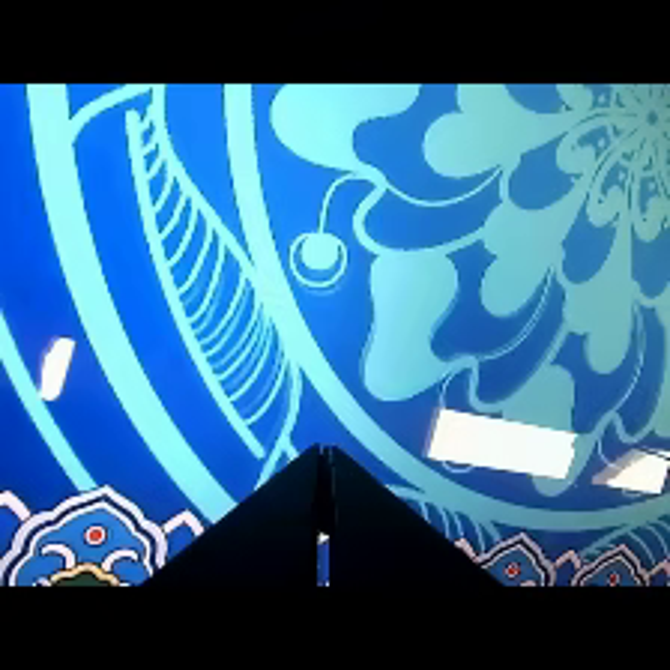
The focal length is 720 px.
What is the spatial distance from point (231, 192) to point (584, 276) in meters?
0.263

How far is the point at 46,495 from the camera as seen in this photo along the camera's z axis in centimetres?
41.6

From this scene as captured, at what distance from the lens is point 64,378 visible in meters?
0.408

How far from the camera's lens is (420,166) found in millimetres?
457

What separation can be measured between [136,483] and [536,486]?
29.2cm

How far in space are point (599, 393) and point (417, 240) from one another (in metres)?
0.194

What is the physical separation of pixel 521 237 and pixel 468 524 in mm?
208

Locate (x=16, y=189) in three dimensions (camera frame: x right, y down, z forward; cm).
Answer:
(-15.7, -8.3, 38.2)

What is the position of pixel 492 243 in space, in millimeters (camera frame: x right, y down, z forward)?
(121, -69, 484)

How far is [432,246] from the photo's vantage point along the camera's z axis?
47.0 centimetres

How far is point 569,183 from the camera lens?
0.497 m

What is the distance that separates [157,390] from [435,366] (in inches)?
7.31

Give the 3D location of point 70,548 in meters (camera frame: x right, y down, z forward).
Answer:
(-0.144, 0.120, 0.426)

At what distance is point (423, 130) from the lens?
453 millimetres

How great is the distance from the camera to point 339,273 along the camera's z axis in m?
0.452

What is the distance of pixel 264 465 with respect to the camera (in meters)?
0.458

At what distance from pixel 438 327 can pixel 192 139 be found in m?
0.199

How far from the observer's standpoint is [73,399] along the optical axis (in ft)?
1.351
